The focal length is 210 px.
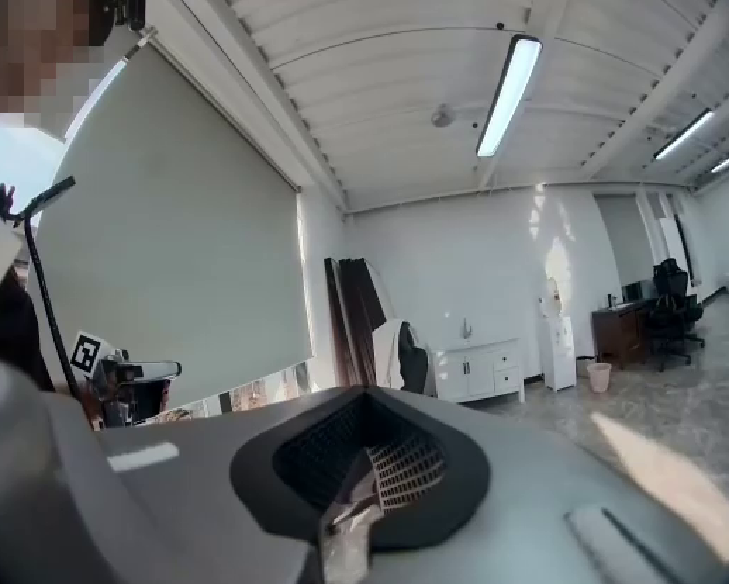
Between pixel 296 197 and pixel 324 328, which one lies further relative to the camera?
pixel 296 197

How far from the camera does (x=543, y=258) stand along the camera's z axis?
7.997 ft

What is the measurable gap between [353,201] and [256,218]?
1.851 metres

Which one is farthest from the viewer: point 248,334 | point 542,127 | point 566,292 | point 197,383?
point 566,292

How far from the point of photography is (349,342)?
73.60 inches

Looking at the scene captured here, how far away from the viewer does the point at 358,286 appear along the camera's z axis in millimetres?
2023

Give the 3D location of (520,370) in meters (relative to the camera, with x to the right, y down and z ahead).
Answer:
(1.730, 0.892, 1.983)

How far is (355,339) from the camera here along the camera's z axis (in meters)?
1.966

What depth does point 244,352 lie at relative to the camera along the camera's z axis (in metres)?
1.108

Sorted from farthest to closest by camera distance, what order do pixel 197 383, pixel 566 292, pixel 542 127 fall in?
1. pixel 566 292
2. pixel 542 127
3. pixel 197 383

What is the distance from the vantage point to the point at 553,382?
1912mm

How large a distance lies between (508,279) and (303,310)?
260.4 cm

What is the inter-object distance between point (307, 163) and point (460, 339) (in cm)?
272.1

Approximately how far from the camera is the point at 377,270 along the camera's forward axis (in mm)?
2936

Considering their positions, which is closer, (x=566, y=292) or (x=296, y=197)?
(x=296, y=197)

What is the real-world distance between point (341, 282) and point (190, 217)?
137.3 centimetres

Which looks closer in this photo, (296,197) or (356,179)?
(296,197)

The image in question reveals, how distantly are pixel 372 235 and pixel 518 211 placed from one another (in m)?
2.211

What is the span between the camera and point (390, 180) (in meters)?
2.633

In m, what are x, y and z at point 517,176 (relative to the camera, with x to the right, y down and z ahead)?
(2.220, -1.673, 2.449)

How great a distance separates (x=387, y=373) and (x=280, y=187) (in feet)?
5.896

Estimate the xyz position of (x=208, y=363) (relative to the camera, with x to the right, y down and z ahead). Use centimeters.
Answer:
(-74.1, 34.6, 86.2)

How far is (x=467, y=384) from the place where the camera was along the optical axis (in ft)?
6.871
